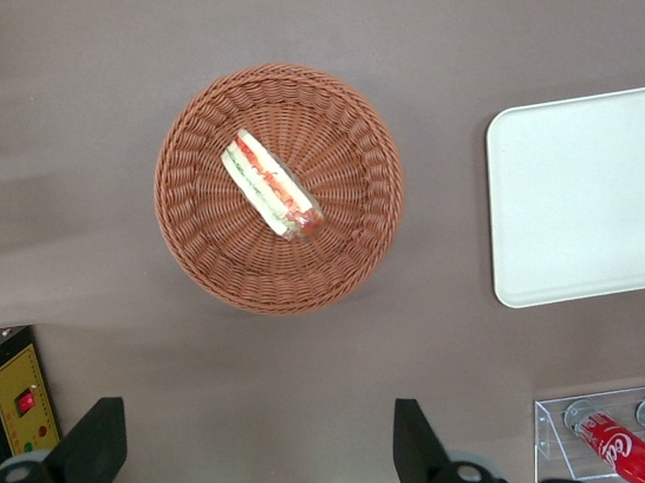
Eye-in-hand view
(1) Depth-wise, the sandwich at (269, 185) or the round reddish-brown wicker basket at (184, 223): which comes first?
Solution: the sandwich
(2) In this image, is the round reddish-brown wicker basket at (184, 223) narrower than 17 cm?
Solution: nope
(3) Find the depth of the cream tray at (590, 193). Report lengths in centimeters. A rough figure will do.
Solution: approx. 60 cm
